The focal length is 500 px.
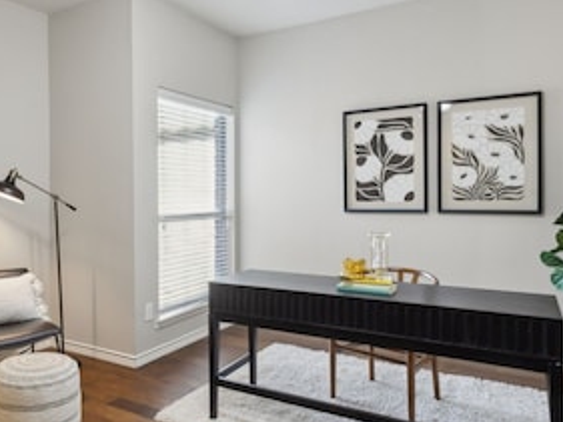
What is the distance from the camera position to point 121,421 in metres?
2.66

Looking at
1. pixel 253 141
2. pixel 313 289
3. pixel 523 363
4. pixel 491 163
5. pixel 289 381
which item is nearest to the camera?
pixel 523 363

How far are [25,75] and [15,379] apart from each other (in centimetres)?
239

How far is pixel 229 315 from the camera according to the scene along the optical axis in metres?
2.69

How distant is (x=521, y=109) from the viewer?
12.7 ft

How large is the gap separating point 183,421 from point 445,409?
1465 mm

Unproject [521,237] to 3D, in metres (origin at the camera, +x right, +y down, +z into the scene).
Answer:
(1.60, 0.18, 3.91)

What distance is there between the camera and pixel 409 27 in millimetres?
4143

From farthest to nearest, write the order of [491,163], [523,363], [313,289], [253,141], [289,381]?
[253,141] → [491,163] → [289,381] → [313,289] → [523,363]

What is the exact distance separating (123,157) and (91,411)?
1700 millimetres

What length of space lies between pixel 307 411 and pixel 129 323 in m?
1.39

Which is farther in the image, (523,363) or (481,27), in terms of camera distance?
(481,27)

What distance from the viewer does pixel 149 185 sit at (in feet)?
11.8

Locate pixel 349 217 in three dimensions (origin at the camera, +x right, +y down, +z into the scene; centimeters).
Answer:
(51, 5, 441)

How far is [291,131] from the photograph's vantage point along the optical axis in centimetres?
459

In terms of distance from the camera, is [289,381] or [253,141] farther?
[253,141]

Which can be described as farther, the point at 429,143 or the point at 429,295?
the point at 429,143

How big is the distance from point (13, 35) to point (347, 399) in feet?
11.2

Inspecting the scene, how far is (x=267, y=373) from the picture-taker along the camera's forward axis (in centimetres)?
347

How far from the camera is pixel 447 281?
4.12 metres

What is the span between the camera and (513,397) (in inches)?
130

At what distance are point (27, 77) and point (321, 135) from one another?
250 centimetres

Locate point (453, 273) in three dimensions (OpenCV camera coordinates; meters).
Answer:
(1.22, 0.46, 4.11)
